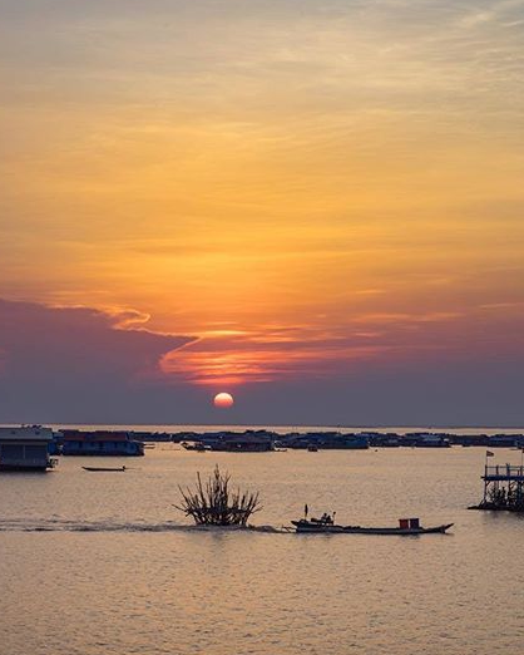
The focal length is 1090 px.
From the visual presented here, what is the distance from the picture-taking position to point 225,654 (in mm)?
44437

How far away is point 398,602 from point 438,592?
464cm

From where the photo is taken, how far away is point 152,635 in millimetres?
47923

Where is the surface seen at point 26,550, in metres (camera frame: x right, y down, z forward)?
(-16.86, 15.98, 77.86)

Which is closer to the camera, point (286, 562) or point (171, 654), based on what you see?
point (171, 654)

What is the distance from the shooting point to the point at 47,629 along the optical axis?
49.0 meters

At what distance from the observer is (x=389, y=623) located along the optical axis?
171ft

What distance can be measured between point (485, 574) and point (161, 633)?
91.7ft

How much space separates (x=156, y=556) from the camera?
250 ft

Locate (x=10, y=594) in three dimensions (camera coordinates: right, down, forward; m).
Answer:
(-13.50, 14.33, 58.30)

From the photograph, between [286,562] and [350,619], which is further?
[286,562]

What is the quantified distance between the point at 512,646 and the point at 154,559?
3365 cm

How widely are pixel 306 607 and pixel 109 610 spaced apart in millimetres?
10015

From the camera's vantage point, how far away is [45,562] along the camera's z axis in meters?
71.5

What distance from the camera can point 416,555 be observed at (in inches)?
3129

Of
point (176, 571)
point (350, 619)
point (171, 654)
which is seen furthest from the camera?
point (176, 571)

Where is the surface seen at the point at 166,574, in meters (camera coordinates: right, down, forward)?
(-5.95, 15.29, 67.59)

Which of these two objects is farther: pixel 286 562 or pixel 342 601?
pixel 286 562

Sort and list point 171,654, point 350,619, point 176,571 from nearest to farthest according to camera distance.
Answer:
point 171,654
point 350,619
point 176,571

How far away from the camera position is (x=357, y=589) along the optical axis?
6303cm

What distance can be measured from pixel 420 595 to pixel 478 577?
8.48 meters

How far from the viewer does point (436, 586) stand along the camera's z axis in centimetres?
6416

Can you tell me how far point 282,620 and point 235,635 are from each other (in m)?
4.56
